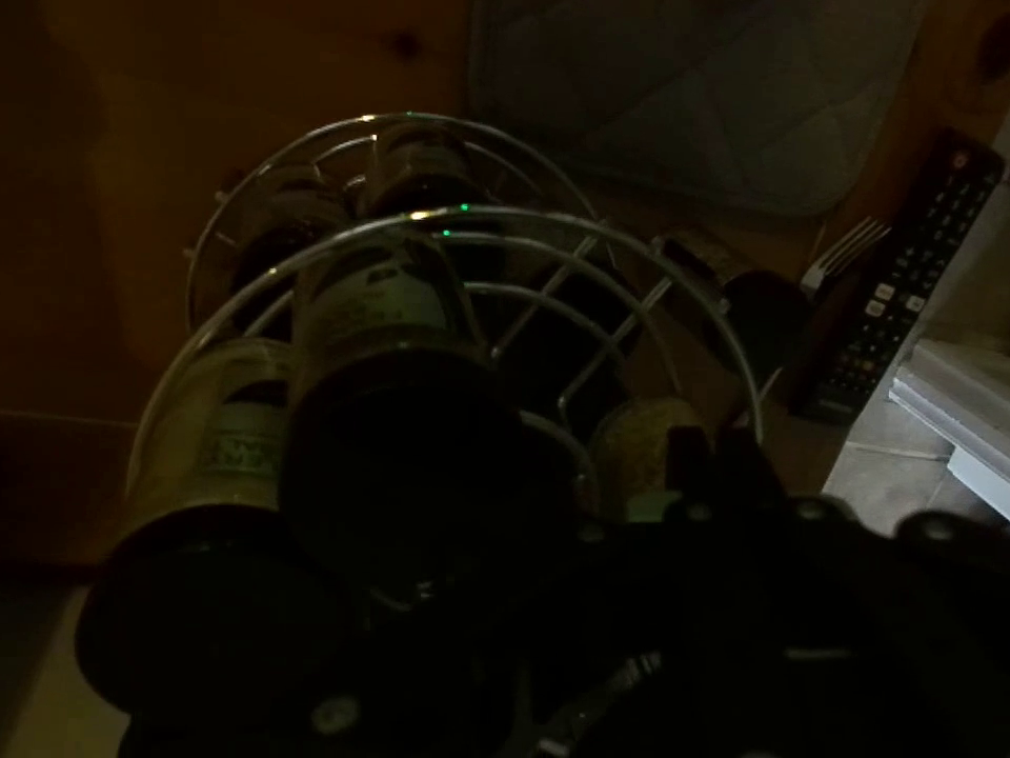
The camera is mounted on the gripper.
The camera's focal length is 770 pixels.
Q1. Measure how far the black remote @ 957,180 and the fork @ 864,235 are from each other.
A1. Measured in 3D, the distance from the black remote @ 957,180 to the fork @ 864,235 is 5.2cm.

Q2. Pick the farther one: the dark round cap @ 215,619 or the black remote.
A2. Measured from the camera, the farther of the dark round cap @ 215,619 and the black remote is the black remote.

Q3. Estimate the camera's range to the fork.
A3. Measured from the camera, the fork is 40.8cm away.

